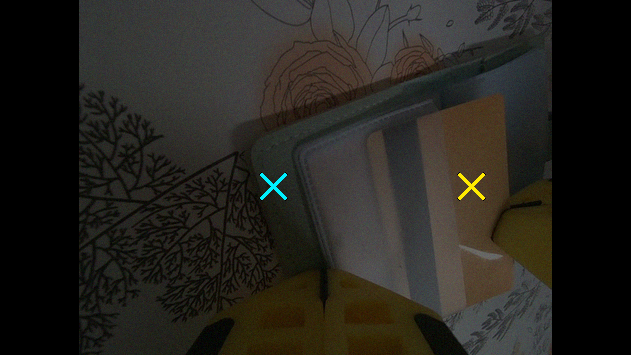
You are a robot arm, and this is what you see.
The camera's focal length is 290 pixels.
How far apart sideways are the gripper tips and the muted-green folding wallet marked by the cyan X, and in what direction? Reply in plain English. That's 0.6 in to the left.
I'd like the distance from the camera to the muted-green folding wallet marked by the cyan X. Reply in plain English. Maybe 3.2 in.
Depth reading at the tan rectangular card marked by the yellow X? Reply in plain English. 4.2 in.
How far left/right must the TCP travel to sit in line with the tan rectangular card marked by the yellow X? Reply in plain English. About 2.2 in to the right.
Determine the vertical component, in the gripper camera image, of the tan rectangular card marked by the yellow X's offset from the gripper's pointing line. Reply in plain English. That's 0.9 in up, gripper frame.
